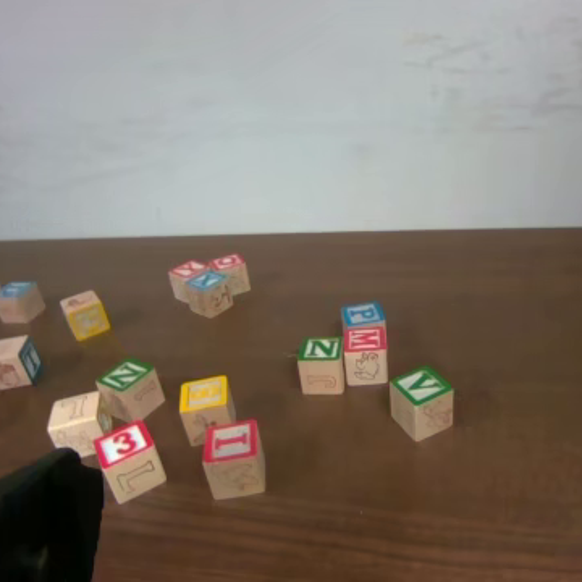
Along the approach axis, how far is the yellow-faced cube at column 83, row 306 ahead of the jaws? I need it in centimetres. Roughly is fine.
~35 cm
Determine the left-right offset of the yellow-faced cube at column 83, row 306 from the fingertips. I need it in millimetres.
Left 235 mm
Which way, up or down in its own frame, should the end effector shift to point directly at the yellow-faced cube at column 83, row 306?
Down
